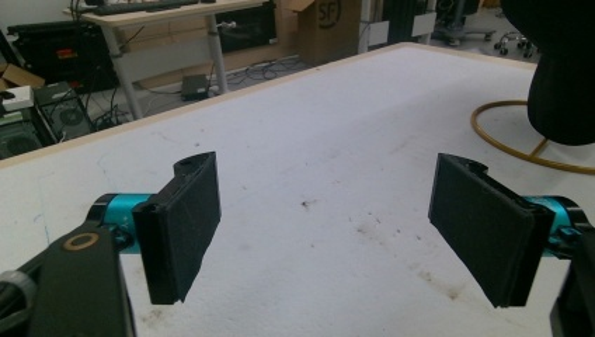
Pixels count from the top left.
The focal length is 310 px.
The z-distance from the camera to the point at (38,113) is 48.9 inches.
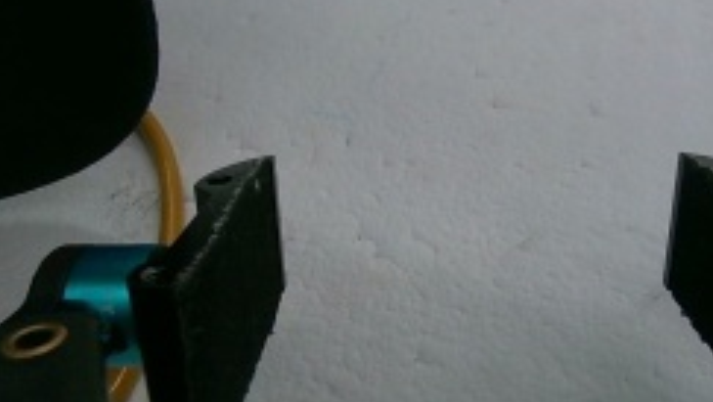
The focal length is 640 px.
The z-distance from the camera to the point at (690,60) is 6.0 inches.
